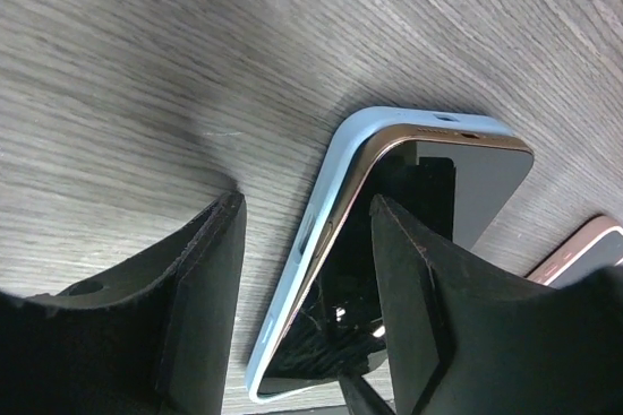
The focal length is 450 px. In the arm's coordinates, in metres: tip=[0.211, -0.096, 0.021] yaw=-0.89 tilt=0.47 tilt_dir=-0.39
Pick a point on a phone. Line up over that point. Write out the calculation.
Phone: at (602, 243)
Spot straight below the gripper: (294, 181)
Error right in the image: about 0.209 m
Error up in the image: about -0.120 m
Image right, in the arm's axes = (cos(yaw), sin(yaw)) = (cos(-0.89), sin(-0.89)) = (0.629, -0.777)
Image up, in the arm's axes = (-sin(yaw), cos(yaw)) = (0.777, 0.629)
Move = error right * image right + error up * image up = 0.209 * (0.629, -0.777) + (-0.120) * (0.777, 0.629) = (0.038, -0.238) m
Target = tip + move = (0.211, -0.096) + (0.038, -0.238) = (0.249, -0.334) m
Distance to move = sqrt(0.038^2 + (-0.238)^2) = 0.241 m
Lined up already (within 0.02 m)? 0.241 >= 0.02, so no
